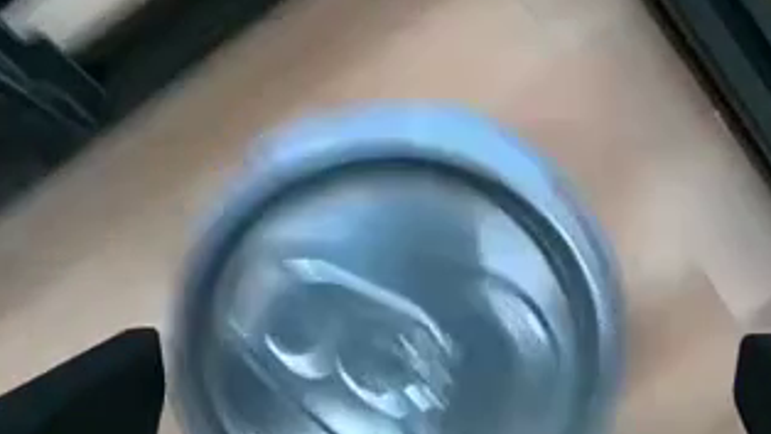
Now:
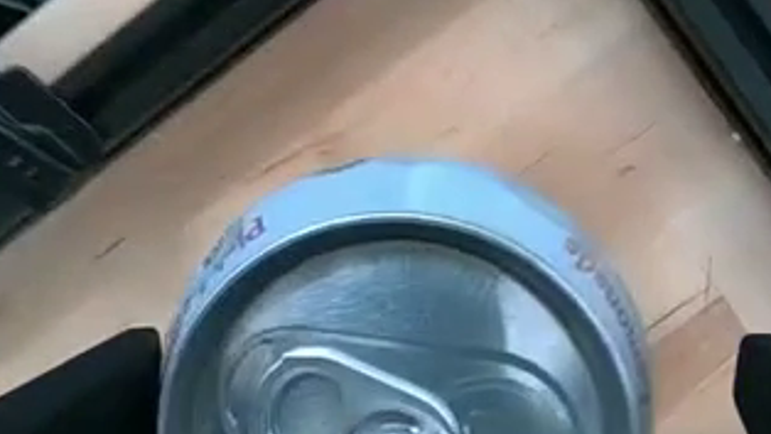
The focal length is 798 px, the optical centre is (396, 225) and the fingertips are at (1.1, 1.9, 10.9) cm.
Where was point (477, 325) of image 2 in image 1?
[464, 248]
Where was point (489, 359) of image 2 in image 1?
[474, 279]
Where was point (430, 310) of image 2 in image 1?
[421, 234]
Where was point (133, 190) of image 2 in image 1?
[144, 150]
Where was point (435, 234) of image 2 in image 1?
[427, 163]
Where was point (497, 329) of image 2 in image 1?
[481, 252]
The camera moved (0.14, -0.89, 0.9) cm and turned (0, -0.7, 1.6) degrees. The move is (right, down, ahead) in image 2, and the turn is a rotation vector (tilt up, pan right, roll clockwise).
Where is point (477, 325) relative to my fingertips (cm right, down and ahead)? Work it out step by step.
In image 1: (464, 248)
Lens distortion: small
With the camera's turn undone = (464, 248) rotated by (0, 0.7, -1.6) degrees = (474, 246)
Disparity in y = 246 - 325 = -79 px
Pixels from centre = 246 - 225 = 21 px
Depth = (focal length * move down - pixels from centre * move ahead) / disparity = (798 * (-0.89) - 21 * 0.9) / (-79) = (-710.22 - 18.9) / (-79) = -729.12 / (-79) = 9.2 cm
Right of the camera = (x - centre x) * depth / focal length = (477 - 396) * 9.2 / 798 = 0.9 cm
Down from the camera = (y - centre y) * depth / focal length = (325 - 225) * 9.2 / 798 = 1.2 cm
Offset = (right, down, depth) - fingertips = (0.9, 1.2, 9.2) - (1.1, 1.9, 10.9) = (-0.2, -0.7, -1.7) cm
Between the fingers? maybe
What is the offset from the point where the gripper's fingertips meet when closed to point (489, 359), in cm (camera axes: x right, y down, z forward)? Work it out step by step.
In image 1: (474, 279)
Lens distortion: small
With the camera's turn undone = (474, 279) rotated by (0, 0.7, -1.6) degrees = (485, 277)
Disparity in y = 277 - 359 = -82 px
Pixels from centre = 277 - 225 = 52 px
Depth = (focal length * move down - pixels from centre * move ahead) / disparity = (798 * (-0.89) - 52 * 0.9) / (-82) = (-710.22 - 46.8) / (-82) = -757.02 / (-82) = 9.2 cm
Right of the camera = (x - centre x) * depth / focal length = (489 - 396) * 9.2 / 798 = 1.1 cm
Down from the camera = (y - centre y) * depth / focal length = (359 - 225) * 9.2 / 798 = 1.5 cm
Offset = (right, down, depth) - fingertips = (1.1, 1.5, 9.2) - (1.1, 1.9, 10.9) = (0.0, -0.4, -1.7) cm
Between the fingers? yes
